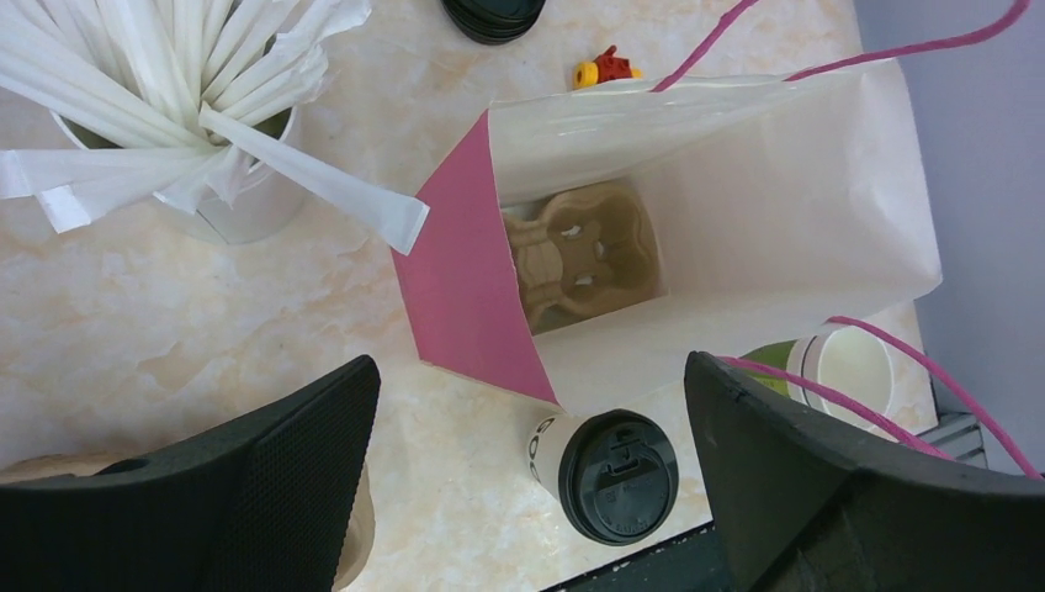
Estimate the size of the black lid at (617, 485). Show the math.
Physical size ≈ 8.5 cm
Endpoints: (603, 542), (635, 414)
Size in pixels = √((635 - 603)² + (542 - 414)²) = 132 px
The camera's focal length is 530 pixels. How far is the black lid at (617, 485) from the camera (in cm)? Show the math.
Depth = focal length × physical size / size in pixels = 530 × 8.5 / 132 = 34.1 cm
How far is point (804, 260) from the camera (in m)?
0.32
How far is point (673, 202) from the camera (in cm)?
42.5
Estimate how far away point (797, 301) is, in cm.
30.6
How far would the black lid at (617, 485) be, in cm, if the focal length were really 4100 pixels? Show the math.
Depth = focal length × physical size / size in pixels = 4100 × 8.5 / 132 = 264.0 cm
